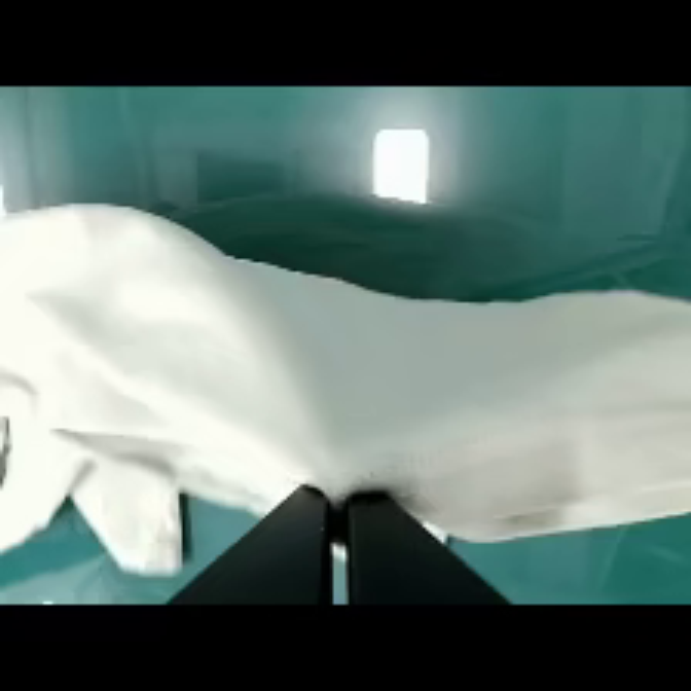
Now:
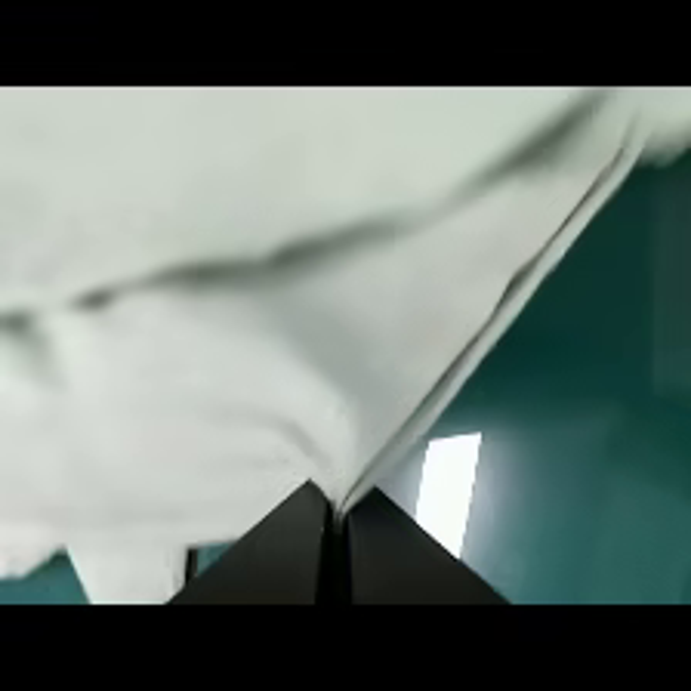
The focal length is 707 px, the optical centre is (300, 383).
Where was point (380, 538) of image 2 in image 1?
on the gripper
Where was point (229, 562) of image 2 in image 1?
on the gripper
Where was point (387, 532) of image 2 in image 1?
on the gripper
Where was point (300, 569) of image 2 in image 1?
on the gripper
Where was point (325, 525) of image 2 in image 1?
on the gripper
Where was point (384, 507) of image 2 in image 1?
on the gripper
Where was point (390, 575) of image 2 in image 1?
on the gripper
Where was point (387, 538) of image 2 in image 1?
on the gripper
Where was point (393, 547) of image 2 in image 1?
on the gripper
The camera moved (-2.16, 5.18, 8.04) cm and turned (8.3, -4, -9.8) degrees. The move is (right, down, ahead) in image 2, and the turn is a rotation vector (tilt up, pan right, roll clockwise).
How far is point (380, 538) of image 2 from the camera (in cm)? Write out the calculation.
In image 1: it moves with the camera, so can't triangulate
Estimated depth ~ 12.8 cm
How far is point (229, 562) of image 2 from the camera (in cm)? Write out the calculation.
In image 1: it moves with the camera, so can't triangulate
Estimated depth ~ 11.8 cm
